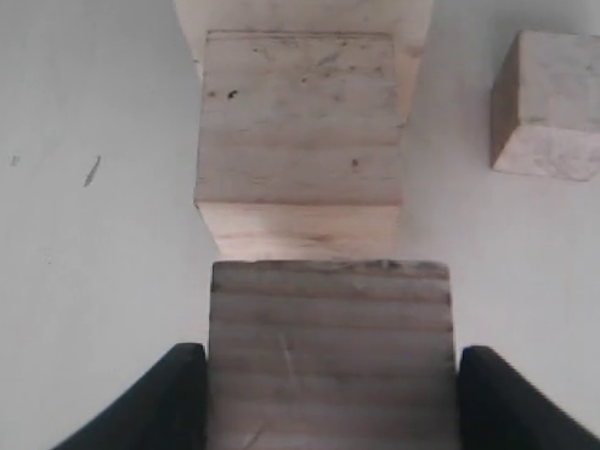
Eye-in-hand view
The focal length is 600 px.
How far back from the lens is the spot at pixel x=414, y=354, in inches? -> 4.3
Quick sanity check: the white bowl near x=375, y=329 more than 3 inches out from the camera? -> white bowl not found
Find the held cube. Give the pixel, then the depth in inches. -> x=329, y=384, 3.9 inches
